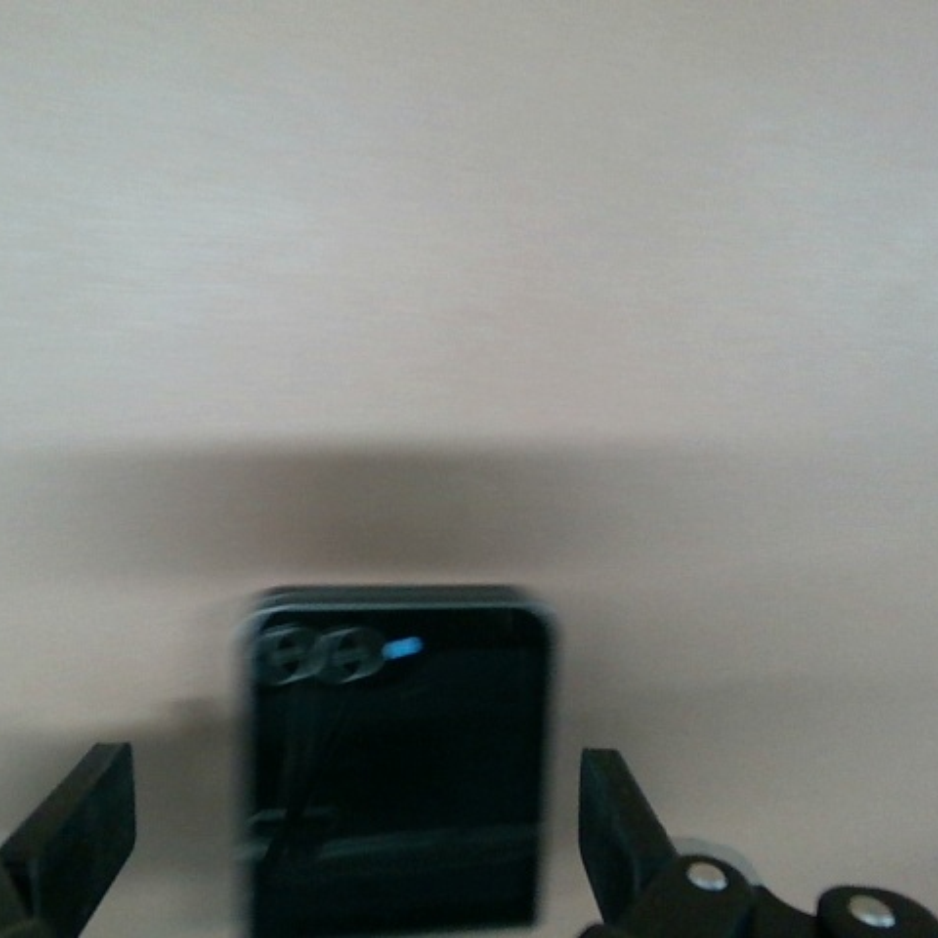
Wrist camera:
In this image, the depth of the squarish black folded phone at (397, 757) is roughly 16.4 centimeters.
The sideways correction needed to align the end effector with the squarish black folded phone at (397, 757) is 0.8 centimeters right.
